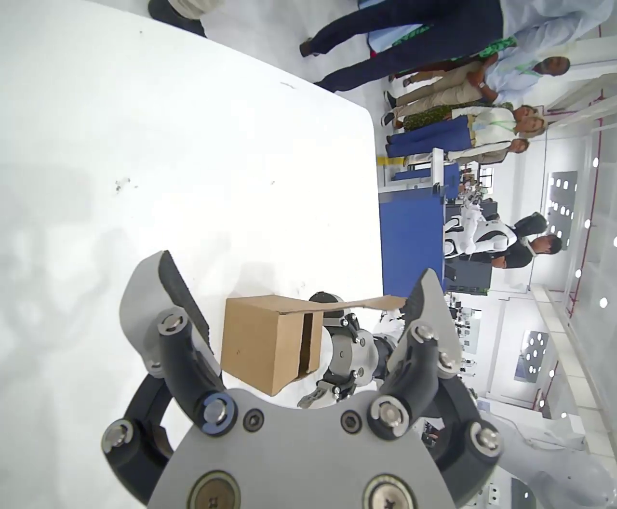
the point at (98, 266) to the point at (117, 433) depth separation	4.0 inches.
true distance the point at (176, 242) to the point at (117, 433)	6.8 inches.
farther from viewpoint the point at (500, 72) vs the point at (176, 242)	The point at (500, 72).
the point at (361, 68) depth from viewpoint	53.6 inches.
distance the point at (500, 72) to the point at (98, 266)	131.0 inches.
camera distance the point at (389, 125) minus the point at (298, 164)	102.9 inches.
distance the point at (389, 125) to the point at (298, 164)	129.7 inches.
